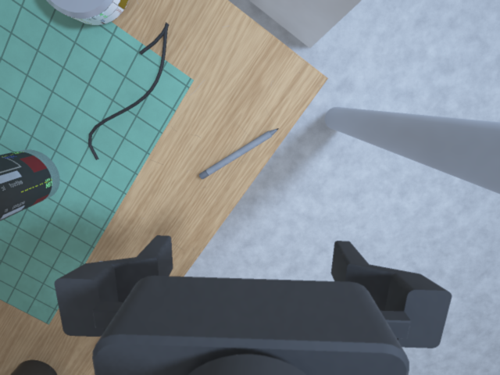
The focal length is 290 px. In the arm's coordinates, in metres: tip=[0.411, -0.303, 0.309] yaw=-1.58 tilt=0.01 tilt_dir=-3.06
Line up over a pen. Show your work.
Pen: pixel (237, 153)
Where the gripper would land: (254, 167)
Offset right in the picture ≈ -0.020 m
Offset up in the picture ≈ 0.019 m
Picture right, in the arm's axes = (cos(yaw), sin(yaw)) = (cos(-1.58), sin(-1.58)) = (-0.009, -1.000)
Picture up, in the arm's axes = (-sin(yaw), cos(yaw)) = (1.000, -0.009)
Move = offset right × picture right + offset up × picture up = -0.020 × (-0.009, -1.000) + 0.019 × (1.000, -0.009) = (0.019, 0.020) m
New position = tip + move = (0.411, -0.303) + (0.019, 0.020) = (0.430, -0.283) m
Distance to move = √(0.019² + 0.020²) = 0.028 m
Already lined up (within 0.02 m)? 0.028 ≥ 0.02, so no
